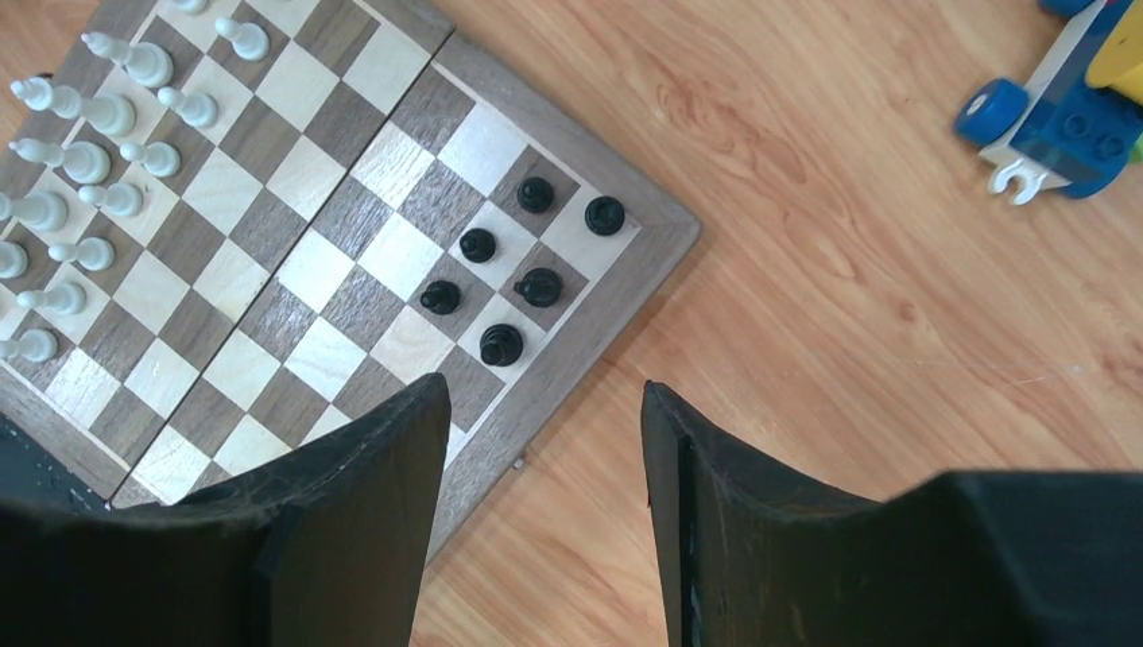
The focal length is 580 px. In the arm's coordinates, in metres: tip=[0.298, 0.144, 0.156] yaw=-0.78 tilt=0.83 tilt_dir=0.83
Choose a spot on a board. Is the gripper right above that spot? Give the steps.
Board: pixel (255, 329)
Going straight down, the gripper lands at: (566, 347)
Offset right in the picture ≈ -0.149 m
Offset up in the picture ≈ 0.009 m
Picture right, in the arm's axes = (cos(yaw), sin(yaw)) = (cos(-0.78), sin(-0.78)) = (0.711, -0.703)
Picture up, in the arm's axes = (-sin(yaw), cos(yaw)) = (0.703, 0.711)
Move = offset right · picture right + offset up · picture up = -0.149 · (0.711, -0.703) + 0.009 · (0.703, 0.711) = (-0.100, 0.111) m
New position = tip + move = (0.298, 0.144) + (-0.100, 0.111) = (0.198, 0.255) m
Length of the move = √((-0.100)² + 0.111²) = 0.149 m
Lined up (within 0.02 m)? 0.149 ≥ 0.02, so no
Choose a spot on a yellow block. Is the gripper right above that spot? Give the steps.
Yellow block: pixel (1116, 64)
Going straight down, the gripper lands at: (566, 347)
Offset right in the picture ≈ 0.198 m
Offset up in the picture ≈ 0.103 m
Picture right, in the arm's axes = (cos(yaw), sin(yaw)) = (cos(-0.78), sin(-0.78)) = (0.711, -0.703)
Picture up, in the arm's axes = (-sin(yaw), cos(yaw)) = (0.703, 0.711)
Move = offset right · picture right + offset up · picture up = 0.198 · (0.711, -0.703) + 0.103 · (0.703, 0.711) = (0.213, -0.066) m
New position = tip + move = (0.298, 0.144) + (0.213, -0.066) = (0.511, 0.078) m
Length of the move = √(0.213² + (-0.066)²) = 0.223 m
Lined up (within 0.02 m)? 0.223 ≥ 0.02, so no
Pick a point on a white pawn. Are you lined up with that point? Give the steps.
White pawn: pixel (93, 252)
Going straight down, the gripper lands at: (566, 347)
Offset right in the picture ≈ -0.223 m
Offset up in the picture ≈ 0.046 m
Picture right, in the arm's axes = (cos(yaw), sin(yaw)) = (cos(-0.78), sin(-0.78)) = (0.711, -0.703)
Picture up, in the arm's axes = (-sin(yaw), cos(yaw)) = (0.703, 0.711)
Move = offset right · picture right + offset up · picture up = -0.223 · (0.711, -0.703) + 0.046 · (0.703, 0.711) = (-0.126, 0.189) m
New position = tip + move = (0.298, 0.144) + (-0.126, 0.189) = (0.172, 0.333) m
Length of the move = √((-0.126)² + 0.189²) = 0.227 m
Lined up (within 0.02 m)? 0.227 ≥ 0.02, so no
